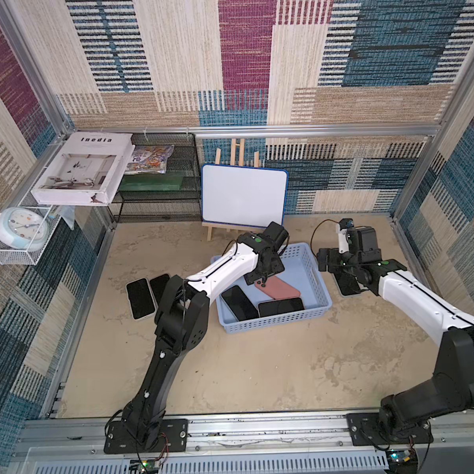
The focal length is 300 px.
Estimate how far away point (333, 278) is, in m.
1.035
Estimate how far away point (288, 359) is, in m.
0.880
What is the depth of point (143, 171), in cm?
82.7
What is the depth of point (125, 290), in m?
1.008
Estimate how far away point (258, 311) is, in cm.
93.9
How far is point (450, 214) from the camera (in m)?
0.961
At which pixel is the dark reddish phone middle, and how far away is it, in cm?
(346, 288), 101.2 cm
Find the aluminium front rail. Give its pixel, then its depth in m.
(459, 442), 0.736 m
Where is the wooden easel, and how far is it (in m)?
(240, 145), 0.987 m
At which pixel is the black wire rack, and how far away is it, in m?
(172, 195), 1.171 m
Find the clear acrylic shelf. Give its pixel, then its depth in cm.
(19, 257), 67.3 cm
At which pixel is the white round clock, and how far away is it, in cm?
(25, 230), 67.7 cm
